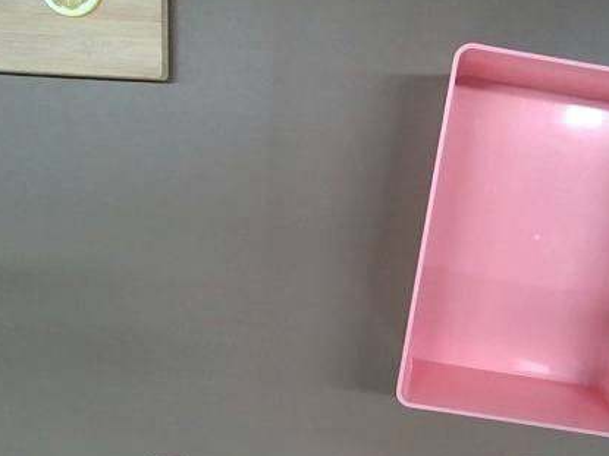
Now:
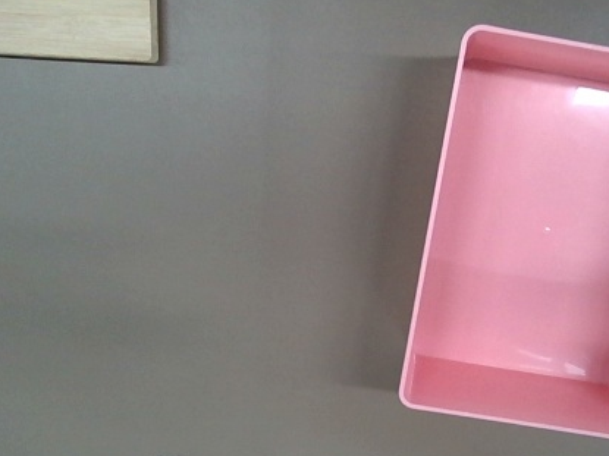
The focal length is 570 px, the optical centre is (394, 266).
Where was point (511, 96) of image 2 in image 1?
[501, 111]
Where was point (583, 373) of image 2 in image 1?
[574, 375]
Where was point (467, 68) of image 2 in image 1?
[459, 84]
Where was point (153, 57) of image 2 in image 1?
[163, 75]
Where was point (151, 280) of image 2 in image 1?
[158, 287]
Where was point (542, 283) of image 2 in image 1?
[533, 289]
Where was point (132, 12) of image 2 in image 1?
[145, 33]
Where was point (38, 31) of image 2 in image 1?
[56, 51]
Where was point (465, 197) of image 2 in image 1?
[459, 206]
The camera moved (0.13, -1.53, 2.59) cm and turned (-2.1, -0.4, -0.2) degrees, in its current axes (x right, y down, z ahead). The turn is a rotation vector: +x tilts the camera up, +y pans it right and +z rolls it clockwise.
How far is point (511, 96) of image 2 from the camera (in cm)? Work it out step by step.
Same point in image 1: (501, 111)
Lens distortion: small
Corrected for the turn = (501, 111) rotated by (2.1, 0.4, 0.2) degrees = (507, 88)
Shift in y = 88 - 96 = -8 px, too small to triangulate
Estimated depth ~ 53.2 cm
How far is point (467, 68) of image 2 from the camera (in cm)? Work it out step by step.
Same point in image 1: (459, 84)
Lens distortion: small
Corrected for the turn = (459, 84) rotated by (2.1, 0.4, 0.2) degrees = (465, 61)
Shift in y = 61 - 68 = -7 px, too small to triangulate
Estimated depth ~ 52.7 cm
